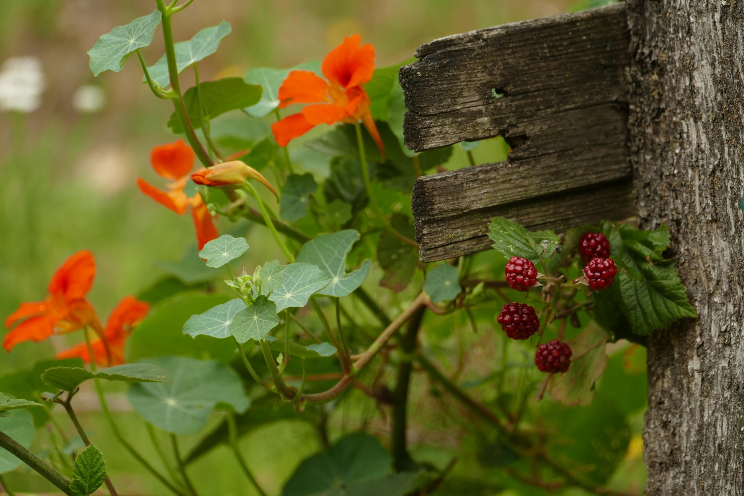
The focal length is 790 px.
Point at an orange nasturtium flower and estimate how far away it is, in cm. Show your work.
Pixel: (329, 93)
Opposite edges: (274, 137), (373, 58)
Apparent span = √((373 − 274)² + (137 − 58)²) = 127 px
True span ≈ 7.8 cm
Depth = focal length × true span / apparent span = 790 × 7.8 / 127 = 48.5 cm
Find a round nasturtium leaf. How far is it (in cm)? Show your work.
Pixel: (188, 393)
Opposite edges: (132, 404), (241, 384)
Apparent span = √((241 − 132)² + (404 − 384)²) = 111 px
True span ≈ 7.8 cm
Depth = focal length × true span / apparent span = 790 × 7.8 / 111 = 55.5 cm
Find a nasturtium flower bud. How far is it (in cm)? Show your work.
Pixel: (229, 175)
Opposite edges: (191, 175), (270, 183)
Apparent span = √((270 − 191)² + (183 − 175)²) = 79 px
True span ≈ 4.6 cm
Depth = focal length × true span / apparent span = 790 × 4.6 / 79 = 46.0 cm
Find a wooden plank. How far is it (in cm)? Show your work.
Pixel: (523, 213)
Opposite edges: (417, 240), (632, 195)
Apparent span = √((632 − 417)² + (240 − 195)²) = 220 px
True span ≈ 13.6 cm
Depth = focal length × true span / apparent span = 790 × 13.6 / 220 = 48.8 cm
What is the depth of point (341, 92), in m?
0.498
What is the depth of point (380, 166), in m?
0.549
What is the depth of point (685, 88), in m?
0.459
